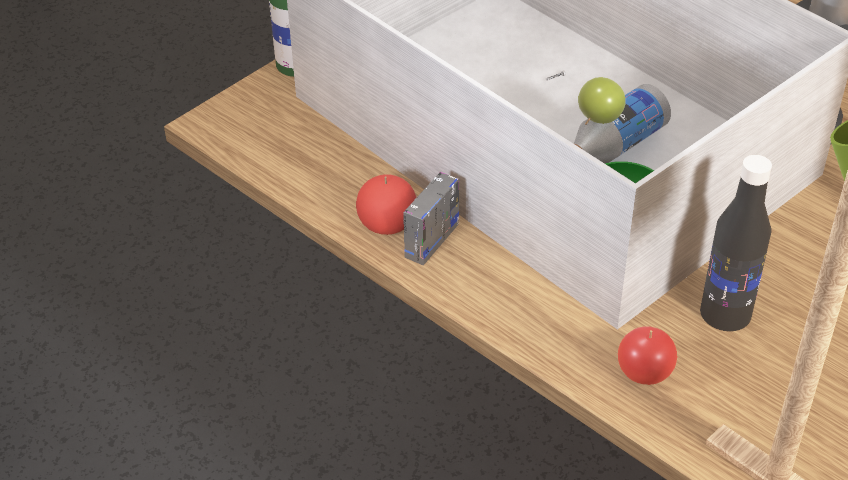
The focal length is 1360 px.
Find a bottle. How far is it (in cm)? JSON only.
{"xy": [738, 251], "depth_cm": 148.7}
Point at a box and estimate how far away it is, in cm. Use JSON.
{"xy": [431, 218], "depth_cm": 162.5}
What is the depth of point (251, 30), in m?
3.12
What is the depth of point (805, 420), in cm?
133.8
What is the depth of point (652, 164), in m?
1.78
